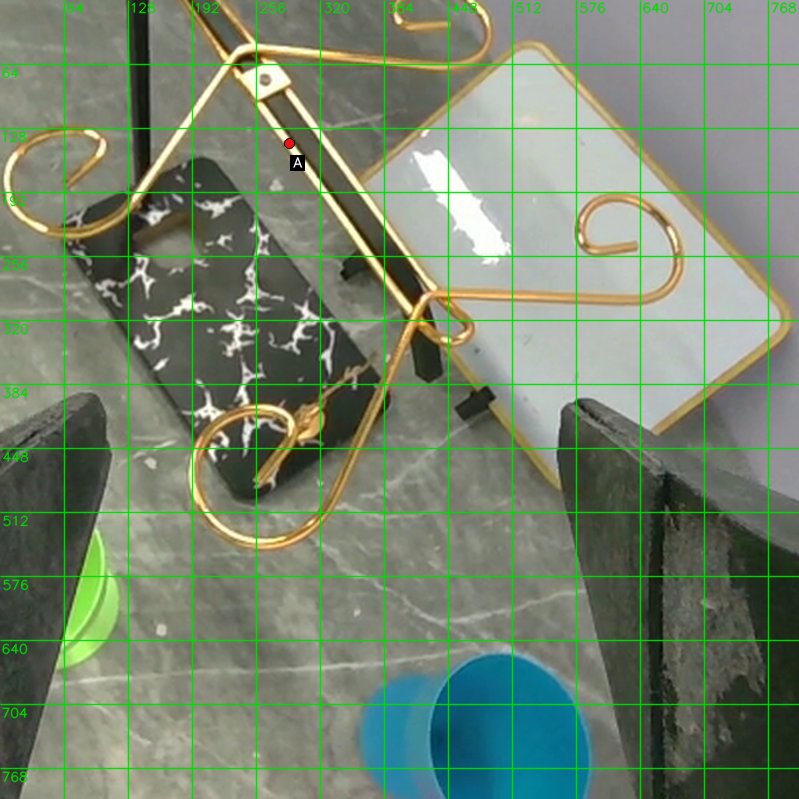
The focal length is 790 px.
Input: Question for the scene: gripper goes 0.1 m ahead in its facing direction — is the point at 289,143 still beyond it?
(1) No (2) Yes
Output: (2) Yes
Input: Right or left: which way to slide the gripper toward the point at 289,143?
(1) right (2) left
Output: (2) left
